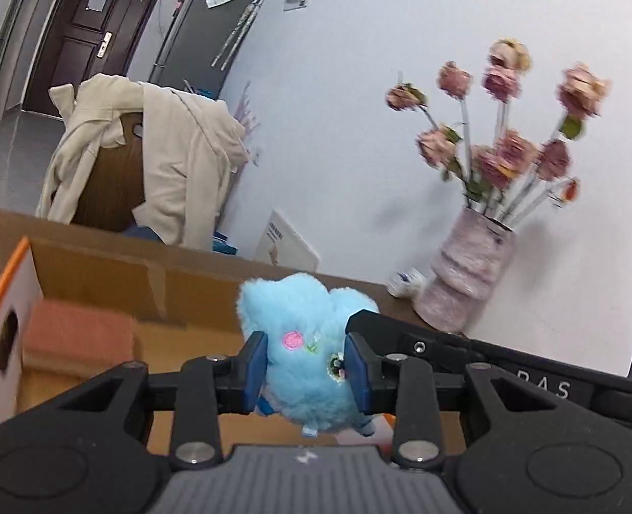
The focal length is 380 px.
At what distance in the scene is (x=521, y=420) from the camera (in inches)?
2.52

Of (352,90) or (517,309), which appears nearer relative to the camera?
(517,309)

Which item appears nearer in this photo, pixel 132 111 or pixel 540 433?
pixel 540 433

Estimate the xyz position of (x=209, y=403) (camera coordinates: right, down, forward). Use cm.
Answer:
(-2.3, 3.2, 7.8)

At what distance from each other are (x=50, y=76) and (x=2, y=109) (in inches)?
32.31

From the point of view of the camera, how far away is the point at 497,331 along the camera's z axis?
2.354ft

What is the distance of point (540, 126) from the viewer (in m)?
0.68

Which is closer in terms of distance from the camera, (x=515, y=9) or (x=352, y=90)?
(x=515, y=9)

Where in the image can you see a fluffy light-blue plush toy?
(303,356)

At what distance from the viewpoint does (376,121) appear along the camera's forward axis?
1149 mm

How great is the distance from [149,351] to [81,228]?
26.4cm

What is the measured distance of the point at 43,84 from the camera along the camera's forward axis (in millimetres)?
3190

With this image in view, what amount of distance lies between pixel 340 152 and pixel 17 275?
1146 mm

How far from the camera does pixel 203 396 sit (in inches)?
3.18

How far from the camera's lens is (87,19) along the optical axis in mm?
3087

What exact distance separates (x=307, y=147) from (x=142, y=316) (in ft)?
3.95

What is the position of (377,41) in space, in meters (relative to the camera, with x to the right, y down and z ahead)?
(0.225, -0.766, 1.200)

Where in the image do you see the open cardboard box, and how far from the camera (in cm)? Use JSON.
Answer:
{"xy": [105, 273], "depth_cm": 34.6}

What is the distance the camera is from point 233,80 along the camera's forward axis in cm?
250.8

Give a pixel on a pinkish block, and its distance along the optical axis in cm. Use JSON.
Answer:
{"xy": [77, 330], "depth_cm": 27.9}
